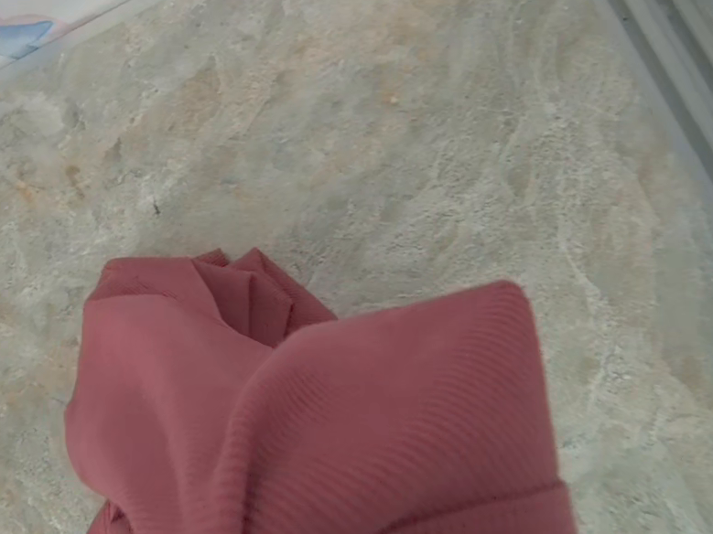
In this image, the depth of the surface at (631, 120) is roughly 0.387 m.
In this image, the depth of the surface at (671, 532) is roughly 0.335 m.
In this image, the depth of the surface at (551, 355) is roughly 0.363 m.
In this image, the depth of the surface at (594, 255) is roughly 0.372 m.
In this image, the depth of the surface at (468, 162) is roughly 0.396 m.
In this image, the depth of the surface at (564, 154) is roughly 0.388 m.
